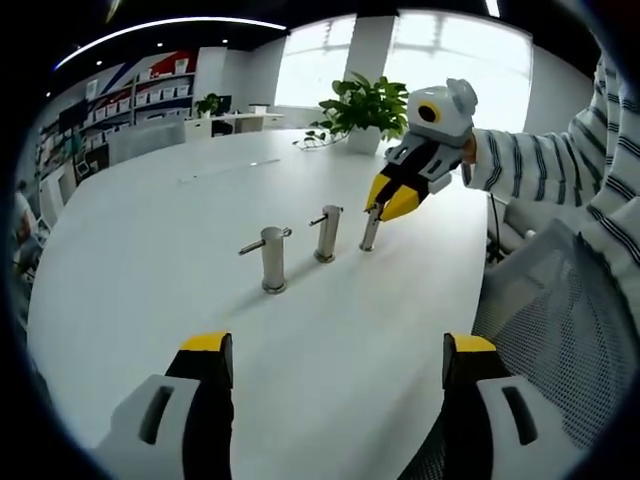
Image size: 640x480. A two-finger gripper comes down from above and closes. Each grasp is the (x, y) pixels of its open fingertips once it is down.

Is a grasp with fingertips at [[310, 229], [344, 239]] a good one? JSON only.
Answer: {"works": true}

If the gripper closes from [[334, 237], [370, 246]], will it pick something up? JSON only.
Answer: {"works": false, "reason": "finger_hits_object"}

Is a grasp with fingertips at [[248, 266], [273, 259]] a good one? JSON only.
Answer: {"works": false, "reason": "too_narrow"}

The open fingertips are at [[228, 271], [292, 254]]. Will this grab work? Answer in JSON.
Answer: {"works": true}

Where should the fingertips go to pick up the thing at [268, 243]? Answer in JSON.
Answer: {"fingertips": [[235, 265], [291, 255]]}

